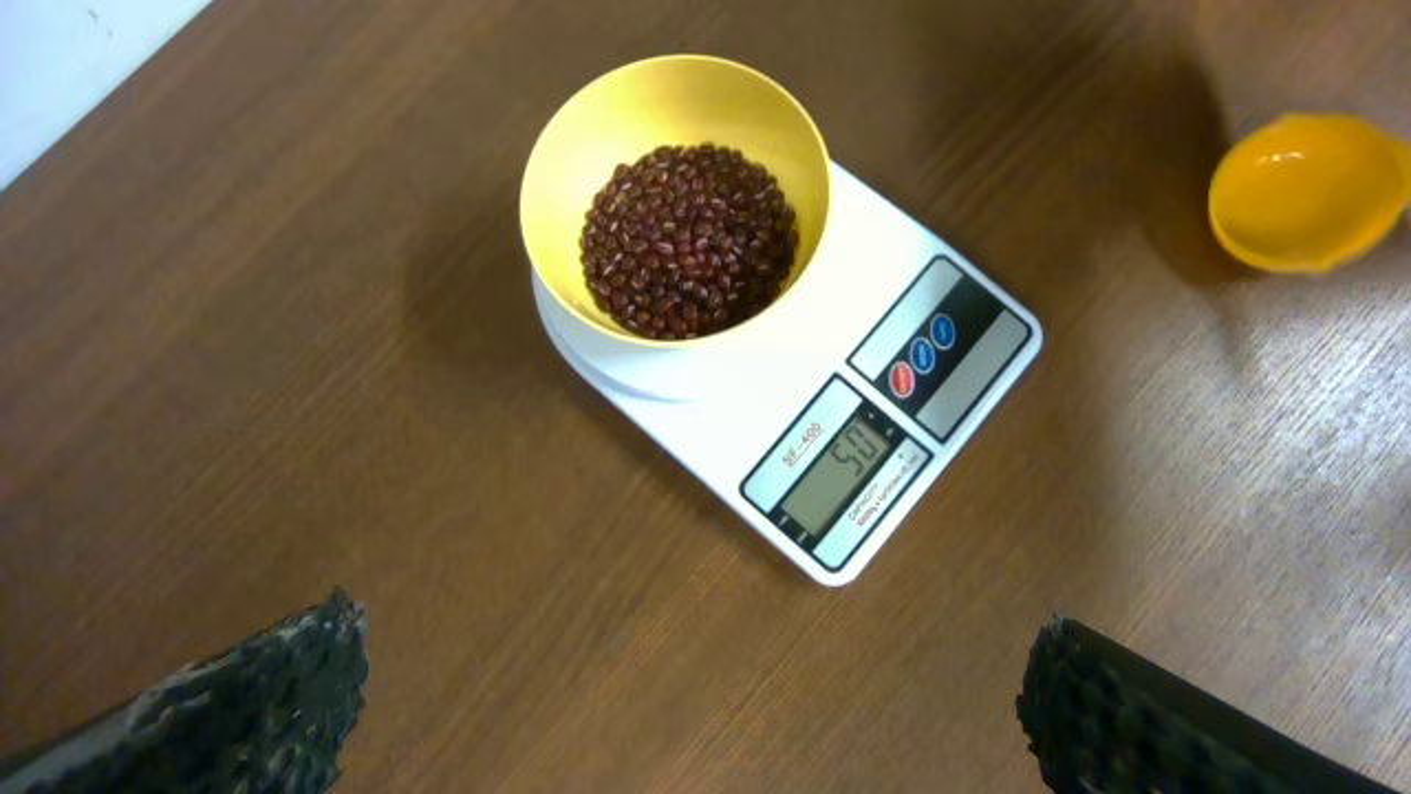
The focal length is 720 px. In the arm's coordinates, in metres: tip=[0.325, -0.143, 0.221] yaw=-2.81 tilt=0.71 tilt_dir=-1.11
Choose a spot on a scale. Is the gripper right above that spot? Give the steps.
Scale: at (816, 420)
Going straight down, the gripper lands at: (760, 603)
Error right in the picture ≈ 0.025 m
Error up in the picture ≈ 0.077 m
Picture right, in the arm's axes = (cos(yaw), sin(yaw)) = (cos(-2.81), sin(-2.81)) = (-0.946, -0.326)
Picture up, in the arm's axes = (-sin(yaw), cos(yaw)) = (0.326, -0.946)
Move = error right * picture right + error up * picture up = 0.025 * (-0.946, -0.326) + 0.077 * (0.326, -0.946) = (0.001, -0.081) m
New position = tip + move = (0.325, -0.143) + (0.001, -0.081) = (0.326, -0.224) m
Length of the move = sqrt(0.001^2 + (-0.081)^2) = 0.081 m
Lined up (within 0.02 m)? 0.081 >= 0.02, so no
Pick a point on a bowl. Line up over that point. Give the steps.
Bowl: at (673, 100)
Going straight down, the gripper lands at: (760, 603)
Error right in the picture ≈ -0.032 m
Error up in the picture ≈ 0.203 m
Picture right, in the arm's axes = (cos(yaw), sin(yaw)) = (cos(-2.81), sin(-2.81)) = (-0.946, -0.326)
Picture up, in the arm's axes = (-sin(yaw), cos(yaw)) = (0.326, -0.946)
Move = error right * picture right + error up * picture up = -0.032 * (-0.946, -0.326) + 0.203 * (0.326, -0.946) = (0.096, -0.182) m
New position = tip + move = (0.325, -0.143) + (0.096, -0.182) = (0.421, -0.325) m
Length of the move = sqrt(0.096^2 + (-0.182)^2) = 0.206 m
Lined up before moving (within 0.02 m)? 0.206 >= 0.02, so no
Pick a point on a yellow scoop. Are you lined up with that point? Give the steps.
Yellow scoop: at (1310, 188)
Going straight down, the gripper lands at: (760, 603)
Error right in the picture ≈ 0.246 m
Error up in the picture ≈ 0.180 m
Picture right, in the arm's axes = (cos(yaw), sin(yaw)) = (cos(-2.81), sin(-2.81)) = (-0.946, -0.326)
Picture up, in the arm's axes = (-sin(yaw), cos(yaw)) = (0.326, -0.946)
Move = error right * picture right + error up * picture up = 0.246 * (-0.946, -0.326) + 0.180 * (0.326, -0.946) = (-0.174, -0.250) m
New position = tip + move = (0.325, -0.143) + (-0.174, -0.250) = (0.151, -0.393) m
Length of the move = sqrt((-0.174)^2 + (-0.250)^2) = 0.305 m
Lined up (within 0.02 m)? 0.305 >= 0.02, so no
